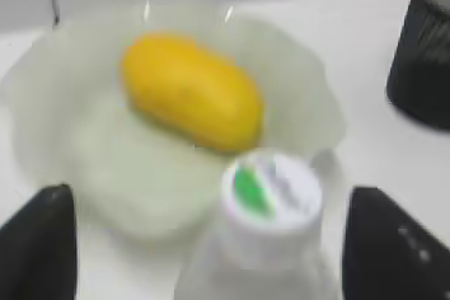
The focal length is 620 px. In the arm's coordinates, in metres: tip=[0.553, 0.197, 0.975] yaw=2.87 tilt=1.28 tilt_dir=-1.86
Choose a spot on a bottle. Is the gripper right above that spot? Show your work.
Bottle: pixel (265, 291)
Where the gripper would land: below the picture
Offset right in the picture ≈ 0.022 m
Offset up in the picture ≈ 0.028 m
Picture right, in the arm's axes = (cos(yaw), sin(yaw)) = (cos(2.87), sin(2.87)) = (-0.963, 0.268)
Picture up, in the arm's axes = (-sin(yaw), cos(yaw)) = (-0.268, -0.963)
Move = offset right × picture right + offset up × picture up = 0.022 × (-0.963, 0.268) + 0.028 × (-0.268, -0.963) = (-0.029, -0.021) m
New position = tip + move = (0.553, 0.197) + (-0.029, -0.021) = (0.524, 0.176) m
Distance to move = √((-0.029)² + (-0.021)²) = 0.036 m
Lined up (within 0.02 m)? 0.036 ≥ 0.02, so no
